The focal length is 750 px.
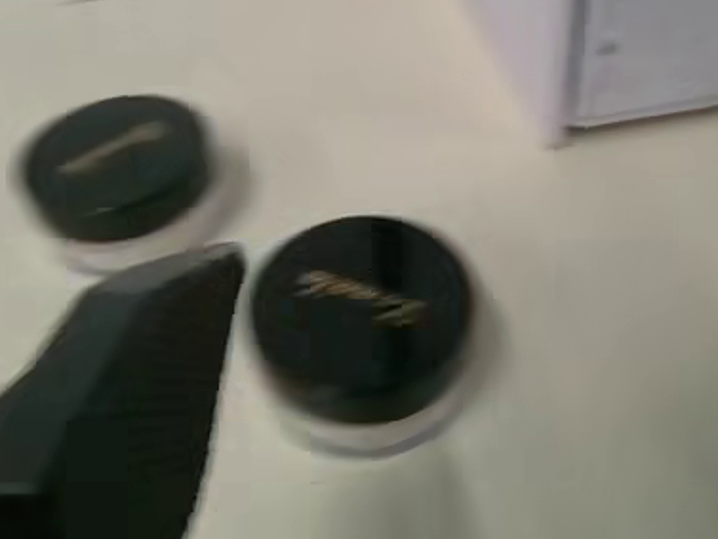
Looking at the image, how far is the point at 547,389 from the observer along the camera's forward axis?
17.6 cm

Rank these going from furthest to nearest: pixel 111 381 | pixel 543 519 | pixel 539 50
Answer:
pixel 539 50
pixel 543 519
pixel 111 381

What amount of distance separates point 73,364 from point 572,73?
187 millimetres

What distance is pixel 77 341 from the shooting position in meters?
0.070

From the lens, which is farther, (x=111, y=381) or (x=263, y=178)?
(x=263, y=178)

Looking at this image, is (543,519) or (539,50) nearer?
(543,519)

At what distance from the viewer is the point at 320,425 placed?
0.170m

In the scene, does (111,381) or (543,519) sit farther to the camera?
(543,519)

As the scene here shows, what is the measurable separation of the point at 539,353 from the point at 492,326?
0.014 meters

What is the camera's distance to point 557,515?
156 millimetres

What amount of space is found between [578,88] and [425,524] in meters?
0.135

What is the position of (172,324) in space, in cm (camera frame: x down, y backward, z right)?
(0.5, -7.8, -1.9)

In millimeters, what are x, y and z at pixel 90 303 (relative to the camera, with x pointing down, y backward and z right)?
(3, -76, -26)

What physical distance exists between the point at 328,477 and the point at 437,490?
23 millimetres

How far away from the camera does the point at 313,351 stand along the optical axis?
0.165 metres

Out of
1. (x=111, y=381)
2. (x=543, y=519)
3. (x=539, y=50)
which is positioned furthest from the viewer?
(x=539, y=50)

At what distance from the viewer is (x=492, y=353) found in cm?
18.5

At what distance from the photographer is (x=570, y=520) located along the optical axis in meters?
0.155

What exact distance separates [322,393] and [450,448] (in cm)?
3.2

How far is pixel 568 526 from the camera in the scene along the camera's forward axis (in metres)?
0.154

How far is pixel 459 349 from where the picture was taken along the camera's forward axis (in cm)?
16.3

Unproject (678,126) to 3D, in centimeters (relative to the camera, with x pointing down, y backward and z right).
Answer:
(-4.7, -23.8, 10.6)
